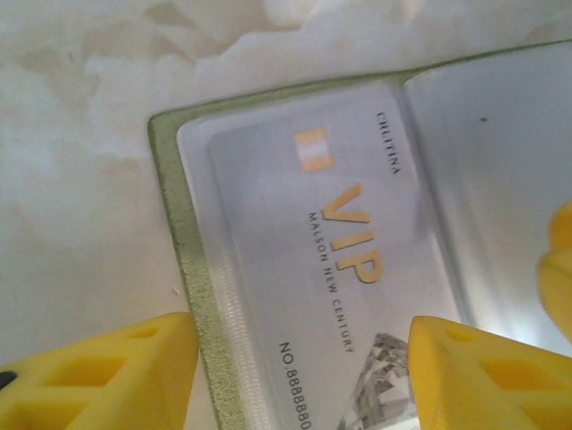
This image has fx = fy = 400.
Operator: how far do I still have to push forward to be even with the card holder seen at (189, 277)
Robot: approximately 1.9 cm
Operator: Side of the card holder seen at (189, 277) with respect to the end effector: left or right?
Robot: left
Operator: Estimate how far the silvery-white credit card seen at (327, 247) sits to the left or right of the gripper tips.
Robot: right: 0.7 cm
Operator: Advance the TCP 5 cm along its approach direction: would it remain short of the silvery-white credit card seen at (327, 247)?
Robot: no
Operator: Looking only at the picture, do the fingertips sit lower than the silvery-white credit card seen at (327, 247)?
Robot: yes
